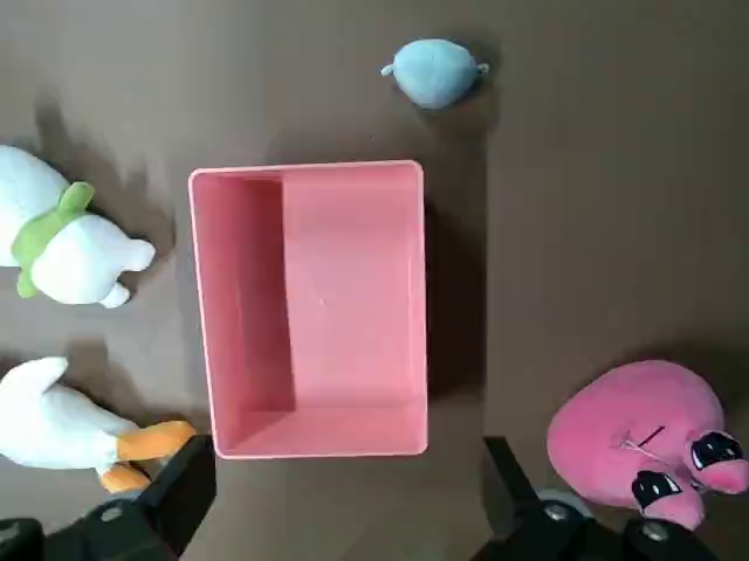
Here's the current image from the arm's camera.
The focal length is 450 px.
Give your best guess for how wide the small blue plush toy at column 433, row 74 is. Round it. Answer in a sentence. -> The small blue plush toy at column 433, row 74 has a width of 8 cm.
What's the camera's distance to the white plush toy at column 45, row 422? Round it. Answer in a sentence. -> In camera coordinates, the white plush toy at column 45, row 422 has a depth of 55 cm.
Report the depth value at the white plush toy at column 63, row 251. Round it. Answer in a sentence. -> The camera is separated from the white plush toy at column 63, row 251 by 49 cm.
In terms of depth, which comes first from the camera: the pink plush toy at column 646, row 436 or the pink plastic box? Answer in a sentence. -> Between the pink plastic box and the pink plush toy at column 646, row 436, the nearer to the camera turns out to be the pink plush toy.
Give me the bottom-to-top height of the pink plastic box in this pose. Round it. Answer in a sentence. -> The pink plastic box rises 9 cm from the tabletop.
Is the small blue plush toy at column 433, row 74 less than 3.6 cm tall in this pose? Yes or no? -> No
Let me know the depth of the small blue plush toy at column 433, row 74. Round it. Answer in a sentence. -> In this image, the depth of the small blue plush toy at column 433, row 74 is roughly 48 cm.
